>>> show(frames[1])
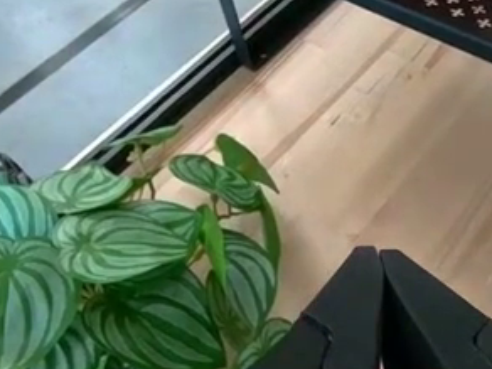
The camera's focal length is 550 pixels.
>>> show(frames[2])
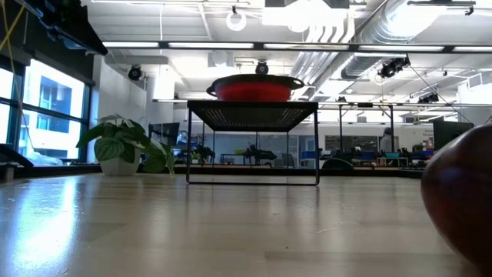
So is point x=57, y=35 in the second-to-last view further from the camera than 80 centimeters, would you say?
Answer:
yes
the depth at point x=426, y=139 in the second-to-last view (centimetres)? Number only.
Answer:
39.8
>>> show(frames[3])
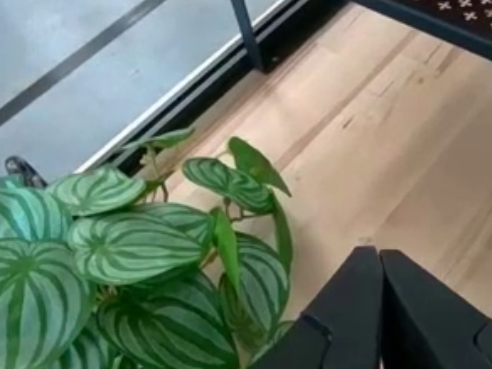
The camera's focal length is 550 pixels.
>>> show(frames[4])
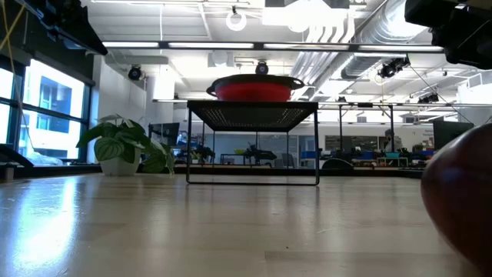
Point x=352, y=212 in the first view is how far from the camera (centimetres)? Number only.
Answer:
37.8
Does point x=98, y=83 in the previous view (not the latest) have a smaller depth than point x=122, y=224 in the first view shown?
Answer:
no
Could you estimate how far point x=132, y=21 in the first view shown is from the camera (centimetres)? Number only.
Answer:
199.6
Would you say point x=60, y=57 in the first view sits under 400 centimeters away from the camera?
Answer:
yes
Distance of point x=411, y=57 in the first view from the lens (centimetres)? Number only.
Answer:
44.5
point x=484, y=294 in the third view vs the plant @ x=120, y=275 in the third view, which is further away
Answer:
point x=484, y=294 in the third view
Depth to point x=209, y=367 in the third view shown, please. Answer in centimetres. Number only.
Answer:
25.6
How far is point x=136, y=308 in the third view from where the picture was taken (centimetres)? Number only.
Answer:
25.2
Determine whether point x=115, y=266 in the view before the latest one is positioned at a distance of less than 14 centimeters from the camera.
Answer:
no
